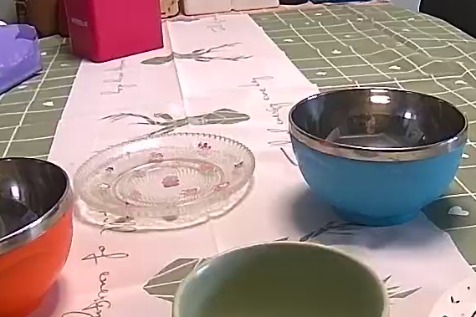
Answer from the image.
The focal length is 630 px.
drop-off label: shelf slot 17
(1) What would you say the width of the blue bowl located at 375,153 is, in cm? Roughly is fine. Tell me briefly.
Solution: About 11 centimeters, judging by the image.
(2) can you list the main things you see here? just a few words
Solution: three bowls, clear plate, pink box, purple item
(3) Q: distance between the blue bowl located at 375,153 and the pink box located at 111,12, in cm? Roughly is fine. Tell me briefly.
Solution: Approximately 63 centimeters.
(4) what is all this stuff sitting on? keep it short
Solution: a table with a cloth and runner
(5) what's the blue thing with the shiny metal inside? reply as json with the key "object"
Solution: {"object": "bowl"}
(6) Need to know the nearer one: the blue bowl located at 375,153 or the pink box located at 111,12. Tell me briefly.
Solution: The blue bowl is closer.
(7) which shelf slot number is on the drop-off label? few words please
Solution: slot 17
